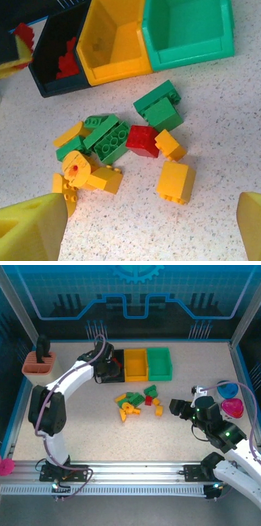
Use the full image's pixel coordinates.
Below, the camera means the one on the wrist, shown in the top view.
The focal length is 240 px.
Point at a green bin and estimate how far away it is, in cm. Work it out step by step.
Position in the image: (189, 50)
Edges: (143, 20), (233, 17)
Apparent size = sqrt((233 - 143)**2 + (20 - 17)**2) = 90 px
Actual size ~ 12.5 cm
Depth = focal length * actual size / apparent size = 240 * 12.5 / 90 = 33.3 cm
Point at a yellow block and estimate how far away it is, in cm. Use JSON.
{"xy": [175, 182], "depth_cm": 27.1}
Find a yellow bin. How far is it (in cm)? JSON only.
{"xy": [119, 69], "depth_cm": 38.9}
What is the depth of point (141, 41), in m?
0.36
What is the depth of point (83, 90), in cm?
46.9
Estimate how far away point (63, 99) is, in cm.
48.6
